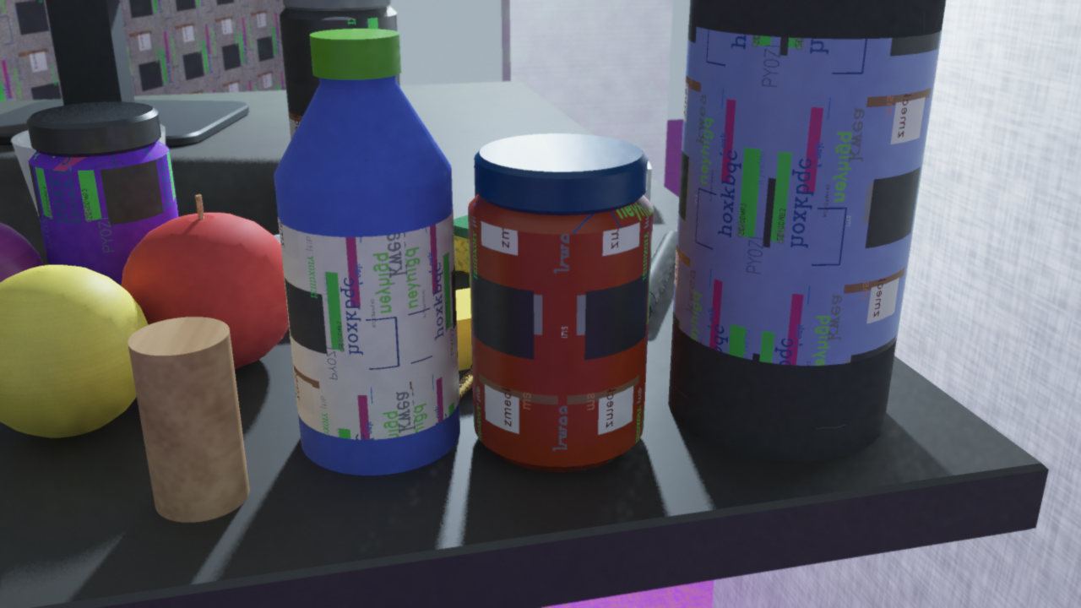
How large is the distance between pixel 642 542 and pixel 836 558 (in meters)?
0.078

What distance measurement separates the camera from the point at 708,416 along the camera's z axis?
38.5 centimetres

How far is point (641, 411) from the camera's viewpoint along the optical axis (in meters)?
0.376

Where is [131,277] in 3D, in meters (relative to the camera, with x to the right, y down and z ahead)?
(-0.171, -0.011, 0.416)

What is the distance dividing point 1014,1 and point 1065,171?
148mm

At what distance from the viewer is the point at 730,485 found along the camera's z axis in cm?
36.0

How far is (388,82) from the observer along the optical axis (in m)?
0.338

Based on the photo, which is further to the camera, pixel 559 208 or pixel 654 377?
pixel 654 377

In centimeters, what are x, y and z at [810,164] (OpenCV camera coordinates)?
(9.0, -4.7, 33.3)

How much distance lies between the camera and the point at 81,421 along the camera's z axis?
37.2 centimetres

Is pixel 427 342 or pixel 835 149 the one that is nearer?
pixel 835 149

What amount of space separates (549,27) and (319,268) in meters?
2.460

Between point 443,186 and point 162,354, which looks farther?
point 443,186

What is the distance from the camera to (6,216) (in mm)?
669

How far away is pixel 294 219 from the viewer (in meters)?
0.337

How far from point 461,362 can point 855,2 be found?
0.740 ft

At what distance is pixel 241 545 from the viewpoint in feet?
1.069
